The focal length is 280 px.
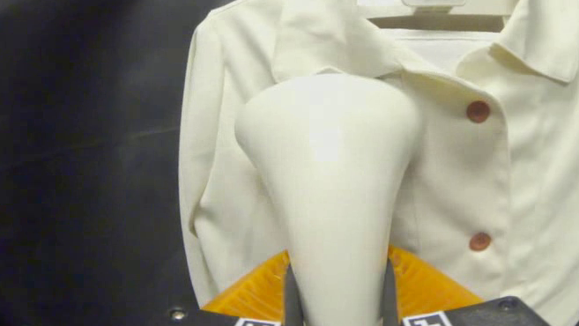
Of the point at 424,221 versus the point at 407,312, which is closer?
the point at 407,312

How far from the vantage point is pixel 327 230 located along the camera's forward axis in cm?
10.4

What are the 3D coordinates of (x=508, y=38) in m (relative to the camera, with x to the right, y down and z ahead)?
(0.129, -0.082, 0.115)

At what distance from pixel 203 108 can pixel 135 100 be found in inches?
10.82

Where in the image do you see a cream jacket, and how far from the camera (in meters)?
(530, 164), 0.128 meters

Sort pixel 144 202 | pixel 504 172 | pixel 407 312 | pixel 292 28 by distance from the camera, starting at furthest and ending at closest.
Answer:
pixel 144 202
pixel 292 28
pixel 504 172
pixel 407 312

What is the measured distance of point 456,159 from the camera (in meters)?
0.139

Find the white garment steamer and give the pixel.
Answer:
(332, 181)

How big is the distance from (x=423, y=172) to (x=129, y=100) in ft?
1.392

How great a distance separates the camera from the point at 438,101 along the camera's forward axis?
0.134 m

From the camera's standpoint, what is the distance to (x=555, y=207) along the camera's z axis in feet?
0.405

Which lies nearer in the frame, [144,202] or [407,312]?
[407,312]

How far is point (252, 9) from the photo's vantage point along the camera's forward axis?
0.193 m

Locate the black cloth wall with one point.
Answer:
[64,85]

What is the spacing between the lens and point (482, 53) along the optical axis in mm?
125

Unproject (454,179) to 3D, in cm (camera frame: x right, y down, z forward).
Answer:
(9.1, 1.3, 14.0)

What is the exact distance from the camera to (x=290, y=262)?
11.9cm

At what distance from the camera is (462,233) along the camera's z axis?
0.468 feet

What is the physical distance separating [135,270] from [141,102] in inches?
12.08

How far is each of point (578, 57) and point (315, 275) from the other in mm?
234
